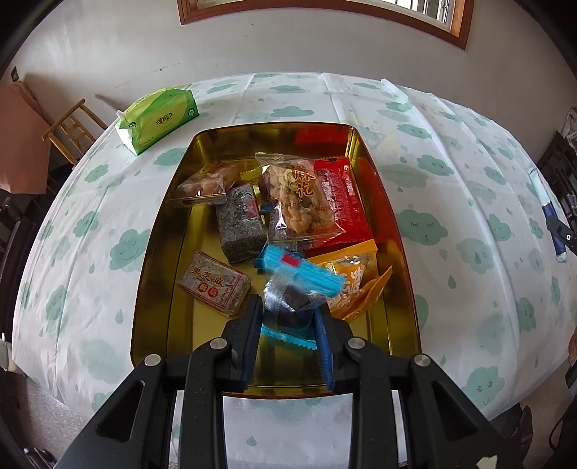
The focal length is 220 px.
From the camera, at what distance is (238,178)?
0.202m

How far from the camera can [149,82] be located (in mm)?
869

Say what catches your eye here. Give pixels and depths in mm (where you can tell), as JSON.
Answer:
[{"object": "wooden chair", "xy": [70, 126]}, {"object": "blue-wrapped dark snack", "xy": [296, 284], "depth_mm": 111}, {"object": "green tissue pack", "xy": [158, 117], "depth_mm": 268}, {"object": "gold toffee tin", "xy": [158, 252], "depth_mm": 149}, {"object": "sesame bar", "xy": [213, 284], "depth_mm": 149}]

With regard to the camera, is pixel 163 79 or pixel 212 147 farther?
pixel 163 79

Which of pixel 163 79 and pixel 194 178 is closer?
pixel 194 178

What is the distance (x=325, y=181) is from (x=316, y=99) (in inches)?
9.84

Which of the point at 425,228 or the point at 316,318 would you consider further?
the point at 425,228

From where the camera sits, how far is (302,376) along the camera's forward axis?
5.50 inches

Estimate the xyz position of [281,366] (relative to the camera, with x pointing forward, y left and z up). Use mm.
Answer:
(144, 4, -88)

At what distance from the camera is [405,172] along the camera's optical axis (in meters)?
0.244

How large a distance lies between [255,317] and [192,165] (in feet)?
0.573

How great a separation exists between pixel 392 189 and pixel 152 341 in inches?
10.73

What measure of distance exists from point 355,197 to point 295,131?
9.8 cm

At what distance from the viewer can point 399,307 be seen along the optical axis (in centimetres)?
13.4

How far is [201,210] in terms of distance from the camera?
0.214 meters

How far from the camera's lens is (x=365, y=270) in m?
0.139

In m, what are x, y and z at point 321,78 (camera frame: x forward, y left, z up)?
(0.415, -0.080, 0.394)

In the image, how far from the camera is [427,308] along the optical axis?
0.526ft
